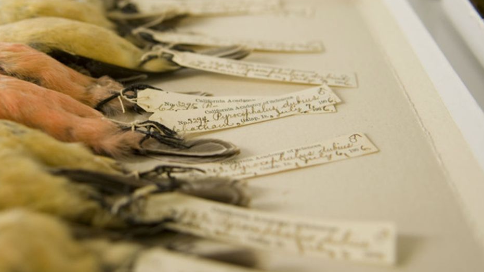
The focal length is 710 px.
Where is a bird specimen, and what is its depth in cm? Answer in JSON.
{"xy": [38, 117], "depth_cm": 21.4}
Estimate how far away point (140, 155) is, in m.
0.219
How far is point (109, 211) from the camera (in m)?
0.188
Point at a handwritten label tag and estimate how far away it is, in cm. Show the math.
Pixel: (274, 230)
Edges: (143, 208), (394, 249)
Size in the image = sqrt((394 - 143)**2 + (249 - 208)**2) = 254 px
Real size ~ 6.7 cm
Distance from the camera = focal length * real size / size in the image = 710 * 6.7 / 254 = 18.7 cm
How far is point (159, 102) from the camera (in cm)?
23.8
